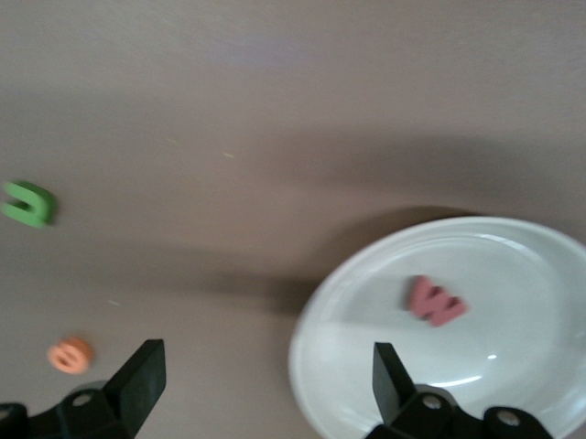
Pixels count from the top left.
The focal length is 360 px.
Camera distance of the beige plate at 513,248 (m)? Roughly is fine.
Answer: Estimated at 0.20 metres.
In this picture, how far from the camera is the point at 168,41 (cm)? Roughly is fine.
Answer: I'd estimate 18 centimetres.
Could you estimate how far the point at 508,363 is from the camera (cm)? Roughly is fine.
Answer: I'd estimate 24 centimetres.
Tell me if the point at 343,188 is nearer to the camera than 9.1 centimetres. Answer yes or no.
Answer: no
